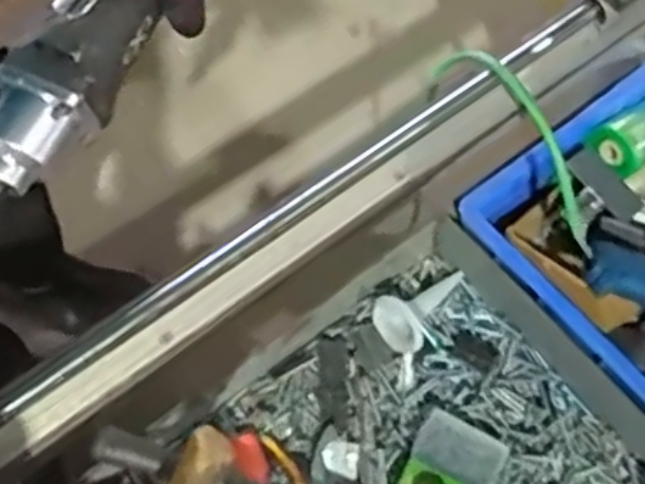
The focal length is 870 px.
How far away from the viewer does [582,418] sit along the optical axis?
0.76m

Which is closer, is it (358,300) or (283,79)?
(358,300)

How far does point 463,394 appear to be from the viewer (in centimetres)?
77.0

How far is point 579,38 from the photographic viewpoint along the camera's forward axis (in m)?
0.70

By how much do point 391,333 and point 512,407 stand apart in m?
0.12

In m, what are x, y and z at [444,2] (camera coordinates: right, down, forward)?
(0.223, -0.431, 1.512)

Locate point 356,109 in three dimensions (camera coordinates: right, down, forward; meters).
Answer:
(0.063, -0.224, 1.449)

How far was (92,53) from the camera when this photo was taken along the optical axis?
427 millimetres

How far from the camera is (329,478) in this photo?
73.1cm

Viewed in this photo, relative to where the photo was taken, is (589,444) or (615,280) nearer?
(615,280)

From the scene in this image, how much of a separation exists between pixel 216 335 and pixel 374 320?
57.7 centimetres

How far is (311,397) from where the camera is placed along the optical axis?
76.0cm

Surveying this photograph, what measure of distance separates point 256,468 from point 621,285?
1.011ft

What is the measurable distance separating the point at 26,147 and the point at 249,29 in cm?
108.6

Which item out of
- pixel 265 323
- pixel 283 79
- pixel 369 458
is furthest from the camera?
pixel 283 79

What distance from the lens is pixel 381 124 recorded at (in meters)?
1.46

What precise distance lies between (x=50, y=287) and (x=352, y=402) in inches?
26.81

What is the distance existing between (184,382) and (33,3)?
2.714 ft

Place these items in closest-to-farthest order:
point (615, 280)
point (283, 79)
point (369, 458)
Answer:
point (615, 280)
point (369, 458)
point (283, 79)

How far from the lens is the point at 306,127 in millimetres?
1430

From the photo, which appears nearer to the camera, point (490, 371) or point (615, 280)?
point (615, 280)

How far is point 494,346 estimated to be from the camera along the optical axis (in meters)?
0.78

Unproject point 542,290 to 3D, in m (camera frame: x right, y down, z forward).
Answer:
(0.180, 0.039, 0.699)
